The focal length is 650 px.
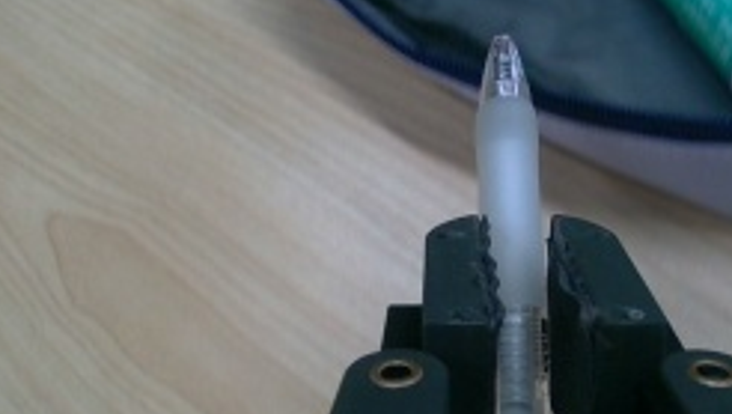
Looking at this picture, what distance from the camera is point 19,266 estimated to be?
0.195 m

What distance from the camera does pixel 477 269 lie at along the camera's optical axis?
0.085 meters

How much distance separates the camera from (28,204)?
208 millimetres

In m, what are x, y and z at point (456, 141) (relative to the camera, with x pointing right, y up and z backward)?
(0.027, 0.019, -0.189)

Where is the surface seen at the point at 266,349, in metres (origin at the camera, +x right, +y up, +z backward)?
(-0.024, -0.036, -0.165)

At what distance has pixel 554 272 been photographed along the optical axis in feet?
0.289

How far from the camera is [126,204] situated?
0.200m

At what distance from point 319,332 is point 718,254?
0.339 ft

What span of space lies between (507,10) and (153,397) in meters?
0.148

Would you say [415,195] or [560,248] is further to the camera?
[415,195]

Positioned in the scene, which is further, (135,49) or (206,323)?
(135,49)

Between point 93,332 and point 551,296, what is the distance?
0.437 feet

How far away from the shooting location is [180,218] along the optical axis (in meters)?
0.193

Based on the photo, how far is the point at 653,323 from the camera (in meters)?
0.070

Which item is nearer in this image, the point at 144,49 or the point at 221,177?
the point at 221,177

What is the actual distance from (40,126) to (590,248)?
0.195 meters

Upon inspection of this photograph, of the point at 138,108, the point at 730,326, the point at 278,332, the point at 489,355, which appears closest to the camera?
the point at 489,355

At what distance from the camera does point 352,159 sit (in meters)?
0.193

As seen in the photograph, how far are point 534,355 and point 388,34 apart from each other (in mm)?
108

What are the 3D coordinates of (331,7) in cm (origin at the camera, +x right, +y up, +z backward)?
(-1.1, 6.9, -23.2)

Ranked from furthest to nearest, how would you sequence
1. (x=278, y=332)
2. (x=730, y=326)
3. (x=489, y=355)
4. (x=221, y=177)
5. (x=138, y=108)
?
(x=138, y=108) > (x=221, y=177) > (x=278, y=332) > (x=730, y=326) > (x=489, y=355)

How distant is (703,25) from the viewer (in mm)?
166
